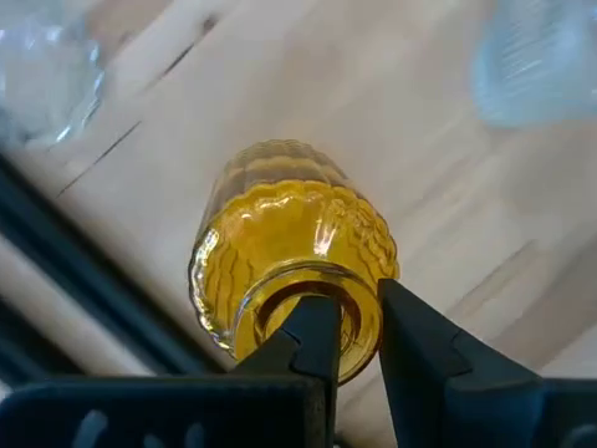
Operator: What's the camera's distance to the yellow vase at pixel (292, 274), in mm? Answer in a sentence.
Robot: Seen from the camera, the yellow vase at pixel (292, 274) lies at a depth of 95mm.
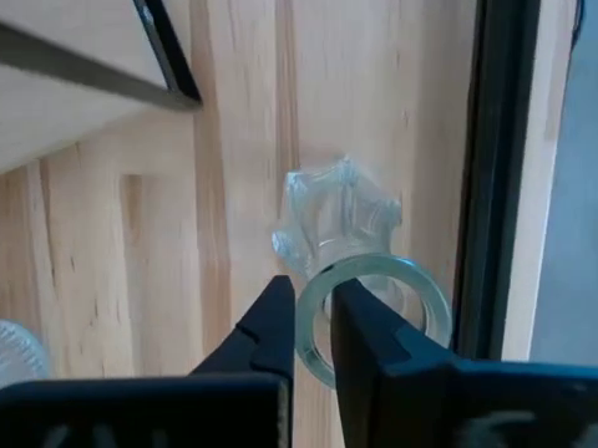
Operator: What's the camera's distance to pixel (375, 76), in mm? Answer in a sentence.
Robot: Seen from the camera, pixel (375, 76) lies at a depth of 201mm.
